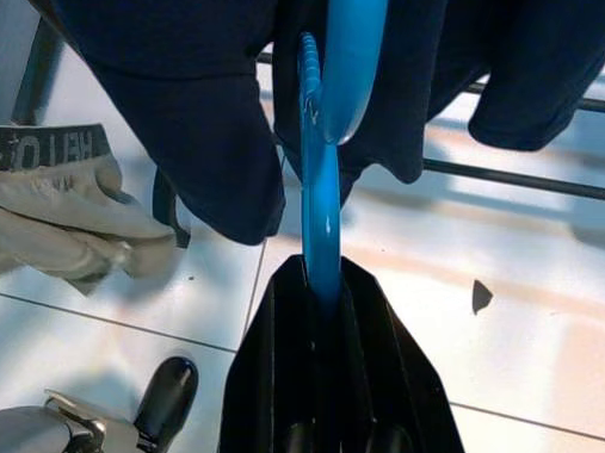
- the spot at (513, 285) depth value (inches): 26
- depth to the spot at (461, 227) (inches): 27
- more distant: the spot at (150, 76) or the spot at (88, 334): spot at (88, 334)
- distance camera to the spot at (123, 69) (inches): 5
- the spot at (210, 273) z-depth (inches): 27
